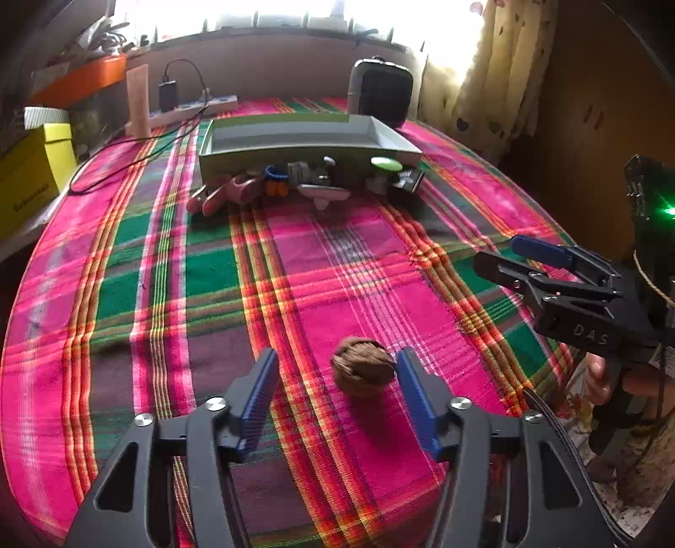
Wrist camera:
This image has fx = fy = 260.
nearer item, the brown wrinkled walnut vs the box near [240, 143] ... brown wrinkled walnut
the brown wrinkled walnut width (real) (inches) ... 1
